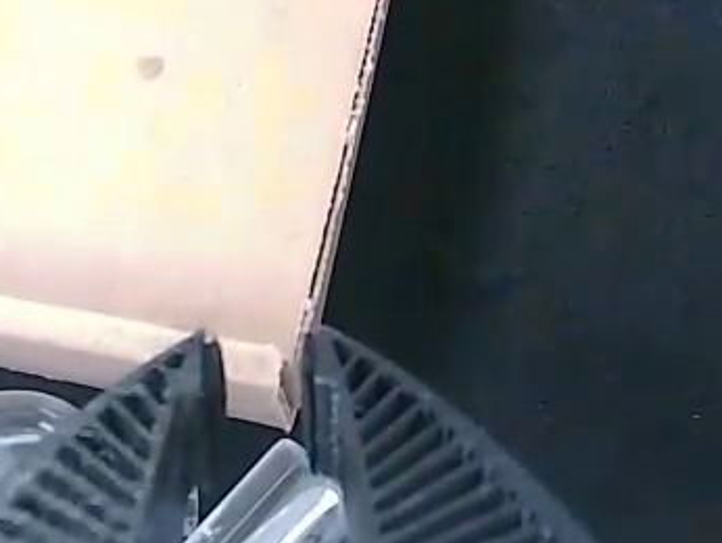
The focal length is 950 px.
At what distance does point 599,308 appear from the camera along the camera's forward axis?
0.666 ft

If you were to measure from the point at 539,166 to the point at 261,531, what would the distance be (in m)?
0.099

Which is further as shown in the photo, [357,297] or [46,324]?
[357,297]

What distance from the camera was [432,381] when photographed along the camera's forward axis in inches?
7.83

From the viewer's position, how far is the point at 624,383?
198 millimetres

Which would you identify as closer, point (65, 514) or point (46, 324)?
point (65, 514)

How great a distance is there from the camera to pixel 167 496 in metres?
0.107

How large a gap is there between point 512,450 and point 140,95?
0.376 feet

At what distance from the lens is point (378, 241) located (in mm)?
208

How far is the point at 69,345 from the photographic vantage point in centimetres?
15.0

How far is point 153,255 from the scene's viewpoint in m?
0.206

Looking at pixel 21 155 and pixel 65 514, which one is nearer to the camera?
pixel 65 514

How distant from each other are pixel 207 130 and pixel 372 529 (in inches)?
5.38

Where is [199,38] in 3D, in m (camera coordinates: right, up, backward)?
(-0.038, 0.055, -0.221)

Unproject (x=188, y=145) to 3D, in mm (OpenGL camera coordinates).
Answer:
(-39, 29, -213)

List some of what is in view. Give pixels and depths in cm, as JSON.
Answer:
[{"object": "empty cardboard box", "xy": [71, 65], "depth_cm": 21.9}]

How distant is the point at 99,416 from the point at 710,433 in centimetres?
13.3

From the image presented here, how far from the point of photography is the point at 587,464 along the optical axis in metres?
0.194
